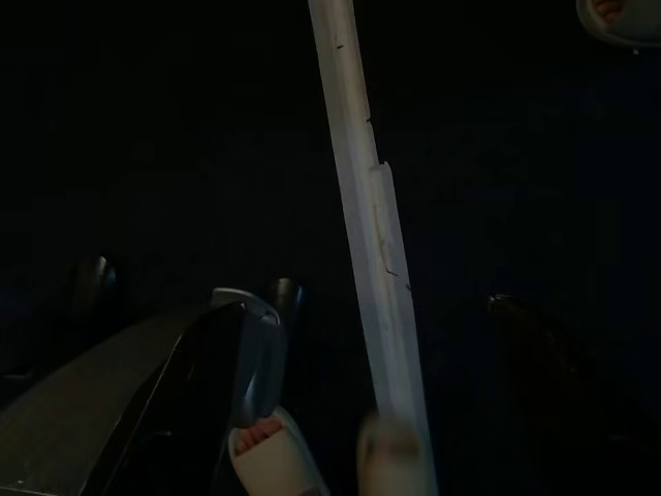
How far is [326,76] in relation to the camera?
601 millimetres

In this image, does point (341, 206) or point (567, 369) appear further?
point (341, 206)

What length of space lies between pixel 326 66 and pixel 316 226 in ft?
0.774

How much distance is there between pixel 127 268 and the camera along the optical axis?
2.223 feet

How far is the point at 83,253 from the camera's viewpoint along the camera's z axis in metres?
0.686

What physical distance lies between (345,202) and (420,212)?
4.32 inches

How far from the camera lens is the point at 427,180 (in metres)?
0.602

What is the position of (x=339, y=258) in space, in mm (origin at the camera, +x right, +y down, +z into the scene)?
(15, 24, 659)

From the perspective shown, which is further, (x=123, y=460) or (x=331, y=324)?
(x=331, y=324)

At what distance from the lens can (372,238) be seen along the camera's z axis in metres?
0.610

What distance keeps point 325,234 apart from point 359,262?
0.264 ft

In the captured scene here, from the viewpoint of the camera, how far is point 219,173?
0.660 metres

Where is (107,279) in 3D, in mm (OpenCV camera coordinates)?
(-356, 57, 669)

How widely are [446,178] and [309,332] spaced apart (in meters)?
0.309

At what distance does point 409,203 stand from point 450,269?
112mm

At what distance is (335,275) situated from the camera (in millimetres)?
660

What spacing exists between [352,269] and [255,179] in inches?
8.13

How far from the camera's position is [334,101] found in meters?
0.602

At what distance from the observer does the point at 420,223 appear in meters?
0.603

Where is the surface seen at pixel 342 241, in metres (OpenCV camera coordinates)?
(0.020, -0.004, 0.658)

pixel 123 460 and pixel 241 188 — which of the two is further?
pixel 241 188
